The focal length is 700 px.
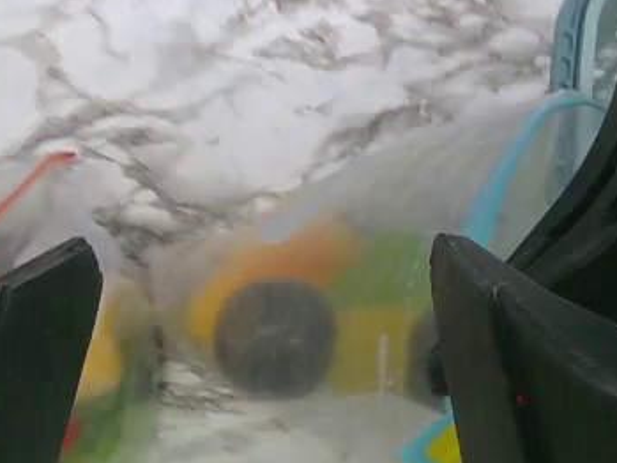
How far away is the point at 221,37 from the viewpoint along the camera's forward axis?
52.1 cm

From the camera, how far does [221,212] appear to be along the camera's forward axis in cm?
48.5

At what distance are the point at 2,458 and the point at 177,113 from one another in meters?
0.420

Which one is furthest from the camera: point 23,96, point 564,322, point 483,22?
point 483,22

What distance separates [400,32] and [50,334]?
0.467 m

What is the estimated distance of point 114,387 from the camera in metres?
0.369

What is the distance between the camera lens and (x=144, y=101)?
1.645ft

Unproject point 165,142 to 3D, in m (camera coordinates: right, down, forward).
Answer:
(-0.103, -0.065, 0.495)

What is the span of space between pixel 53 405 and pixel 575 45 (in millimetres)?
312

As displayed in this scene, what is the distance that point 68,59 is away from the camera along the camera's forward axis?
0.505 meters

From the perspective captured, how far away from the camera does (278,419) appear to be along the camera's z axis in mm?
454

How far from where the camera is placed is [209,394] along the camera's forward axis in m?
0.454

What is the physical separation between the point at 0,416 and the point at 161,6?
474 millimetres

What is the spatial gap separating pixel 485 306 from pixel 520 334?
0.055 feet

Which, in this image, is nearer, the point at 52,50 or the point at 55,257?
the point at 55,257

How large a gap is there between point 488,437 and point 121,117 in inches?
17.00

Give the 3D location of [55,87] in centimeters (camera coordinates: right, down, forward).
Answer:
(-18.6, -10.6, 49.8)

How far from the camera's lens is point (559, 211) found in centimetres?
19.9

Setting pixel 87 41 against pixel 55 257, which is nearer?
pixel 55 257

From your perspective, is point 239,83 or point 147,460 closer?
point 147,460

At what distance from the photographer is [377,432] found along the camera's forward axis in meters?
0.458

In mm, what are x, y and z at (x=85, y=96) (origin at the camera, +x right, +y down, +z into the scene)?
(-164, -99, 499)

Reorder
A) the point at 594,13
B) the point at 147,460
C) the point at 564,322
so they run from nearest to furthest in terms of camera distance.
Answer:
the point at 564,322 < the point at 594,13 < the point at 147,460
